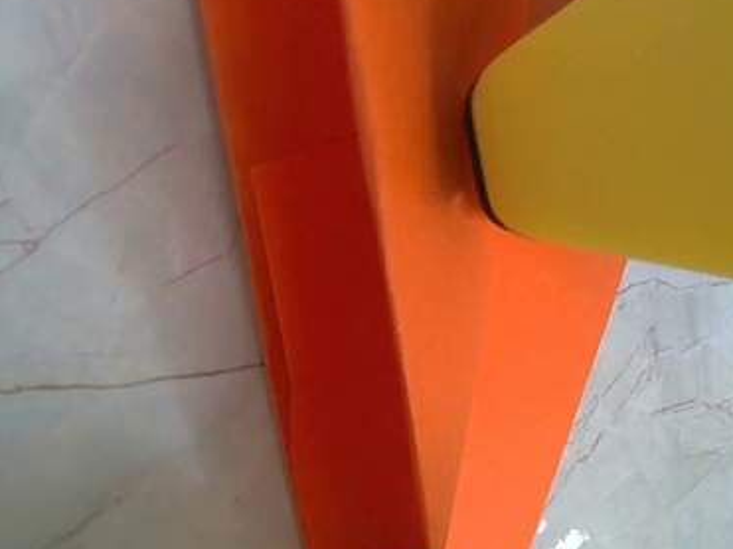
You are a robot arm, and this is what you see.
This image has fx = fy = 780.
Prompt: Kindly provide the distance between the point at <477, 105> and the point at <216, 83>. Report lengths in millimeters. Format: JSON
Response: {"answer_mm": 27}

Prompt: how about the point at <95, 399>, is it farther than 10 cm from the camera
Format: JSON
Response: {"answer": false}

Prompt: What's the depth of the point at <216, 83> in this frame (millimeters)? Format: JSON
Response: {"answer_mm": 79}

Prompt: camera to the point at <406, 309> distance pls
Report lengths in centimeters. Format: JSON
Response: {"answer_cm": 8.1}

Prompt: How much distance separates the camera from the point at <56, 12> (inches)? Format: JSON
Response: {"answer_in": 2.8}

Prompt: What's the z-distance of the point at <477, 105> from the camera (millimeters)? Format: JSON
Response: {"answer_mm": 69}

